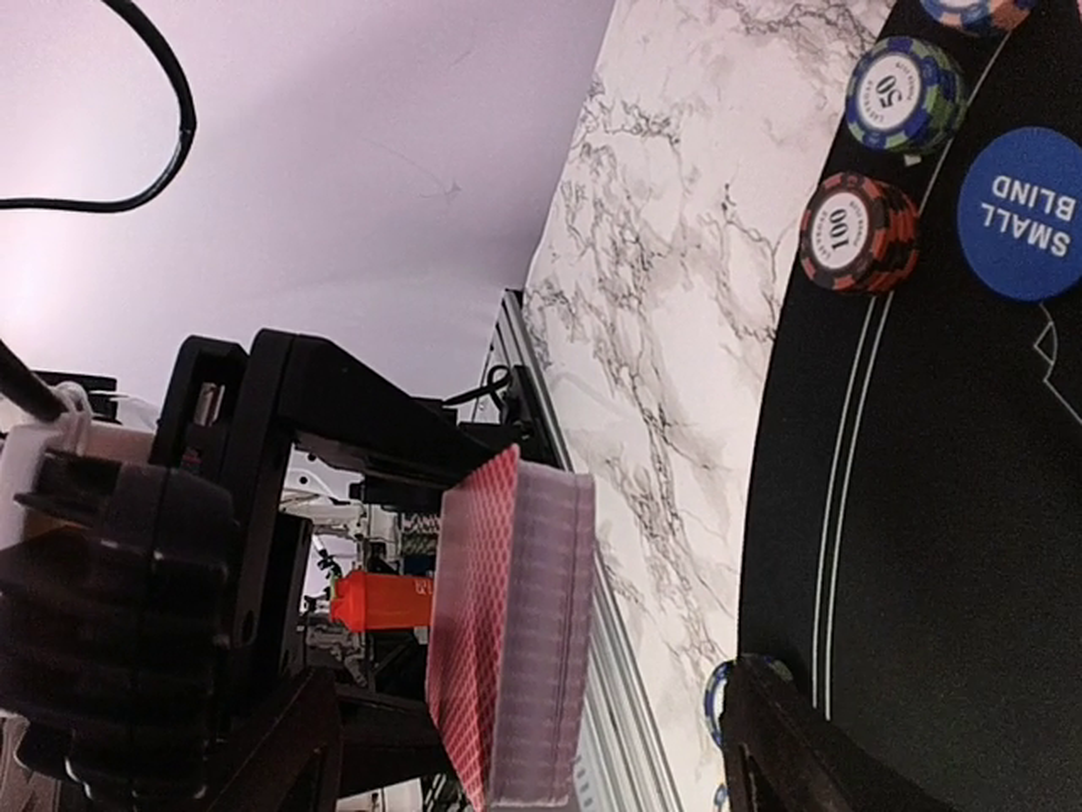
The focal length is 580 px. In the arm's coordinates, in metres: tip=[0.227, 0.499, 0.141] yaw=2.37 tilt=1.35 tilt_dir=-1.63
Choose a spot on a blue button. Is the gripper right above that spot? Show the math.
Blue button: pixel (1020, 219)
Where the gripper would land: (938, 627)
Offset right in the image ≈ 0.061 m
Offset up in the image ≈ 0.099 m
Image right, in the arm's axes = (cos(yaw), sin(yaw)) = (cos(2.37), sin(2.37)) = (-0.717, 0.697)
Image up, in the arm's axes = (-sin(yaw), cos(yaw)) = (-0.697, -0.717)
Move = offset right × image right + offset up × image up = 0.061 × (-0.717, 0.697) + 0.099 × (-0.697, -0.717) = (-0.113, -0.028) m
New position = tip + move = (0.227, 0.499) + (-0.113, -0.028) = (0.114, 0.471) m
Length of the move = √((-0.113)² + (-0.028)²) = 0.116 m
Lined up (within 0.02 m)? 0.116 ≥ 0.02, so no
